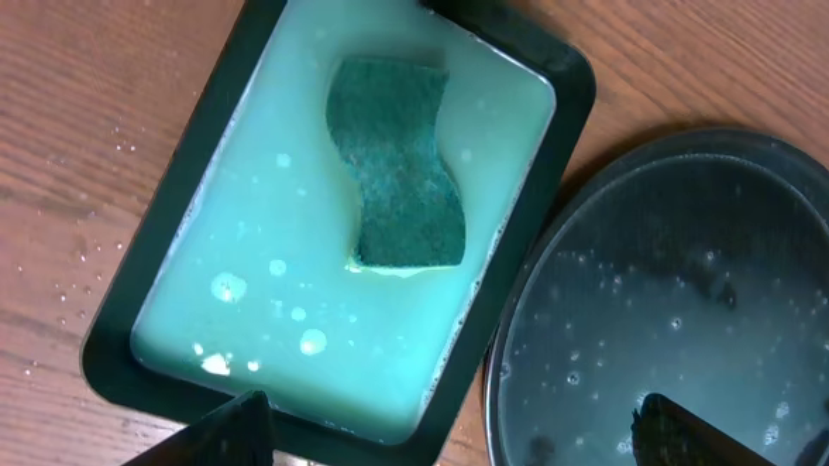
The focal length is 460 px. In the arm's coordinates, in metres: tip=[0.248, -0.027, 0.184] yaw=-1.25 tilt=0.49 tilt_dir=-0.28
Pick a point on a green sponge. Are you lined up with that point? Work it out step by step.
Green sponge: pixel (398, 175)
Spot straight below the gripper: (362, 293)
Error right in the picture ≈ 0.017 m
Error up in the picture ≈ 0.068 m
Picture right, in the arm's axes = (cos(yaw), sin(yaw)) = (cos(-1.25), sin(-1.25)) = (0.315, -0.949)
Picture up, in the arm's axes = (-sin(yaw), cos(yaw)) = (0.949, 0.315)
Move = error right × picture right + error up × picture up = 0.017 × (0.315, -0.949) + 0.068 × (0.949, 0.315) = (0.070, 0.005) m
Goal = tip + move = (0.248, -0.027) + (0.070, 0.005) = (0.318, -0.022) m
Length of the move = √(0.070² + 0.005²) = 0.070 m
Lined up (within 0.02 m)? 0.070 ≥ 0.02, so no
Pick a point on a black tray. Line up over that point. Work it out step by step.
Black tray: pixel (677, 311)
Spot straight below the gripper: (362, 293)
Error right in the picture ≈ 0.232 m
Error up in the picture ≈ -0.021 m
Picture right, in the arm's axes = (cos(yaw), sin(yaw)) = (cos(-1.25), sin(-1.25)) = (0.315, -0.949)
Picture up, in the arm's axes = (-sin(yaw), cos(yaw)) = (0.949, 0.315)
Move = error right × picture right + error up × picture up = 0.232 × (0.315, -0.949) + (-0.021) × (0.949, 0.315) = (0.053, -0.227) m
Goal = tip + move = (0.248, -0.027) + (0.053, -0.227) = (0.301, -0.254) m
Length of the move = √(0.053² + (-0.227)²) = 0.233 m
Lined up already (within 0.02 m)? 0.233 ≥ 0.02, so no
